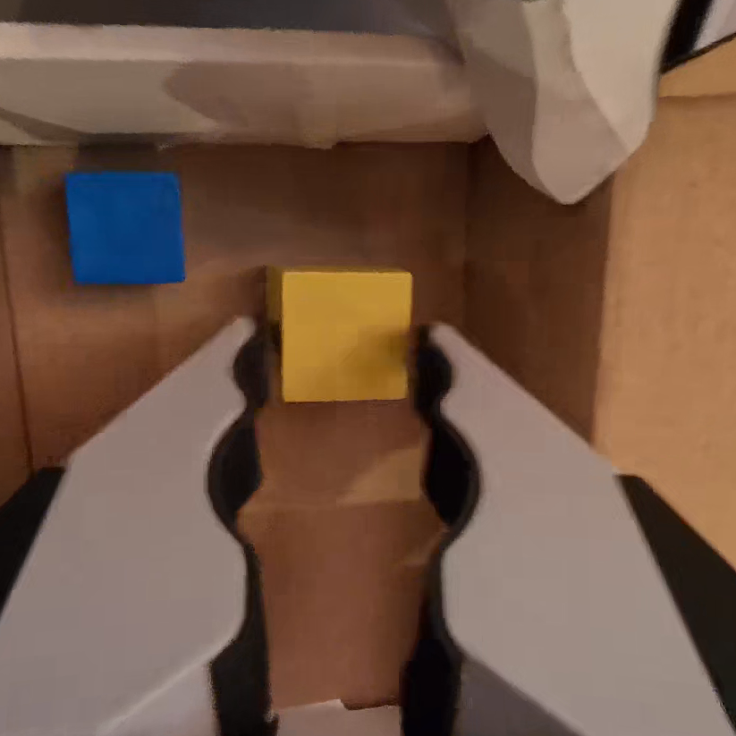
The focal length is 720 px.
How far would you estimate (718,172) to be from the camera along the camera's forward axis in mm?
118

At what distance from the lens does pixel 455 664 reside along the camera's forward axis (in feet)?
0.23

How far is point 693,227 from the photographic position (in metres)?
0.12

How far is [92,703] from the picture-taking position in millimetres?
64

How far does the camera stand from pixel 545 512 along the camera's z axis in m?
0.09

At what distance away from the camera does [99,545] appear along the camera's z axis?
0.265ft

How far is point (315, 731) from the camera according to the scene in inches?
7.36

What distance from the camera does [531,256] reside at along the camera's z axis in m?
0.14
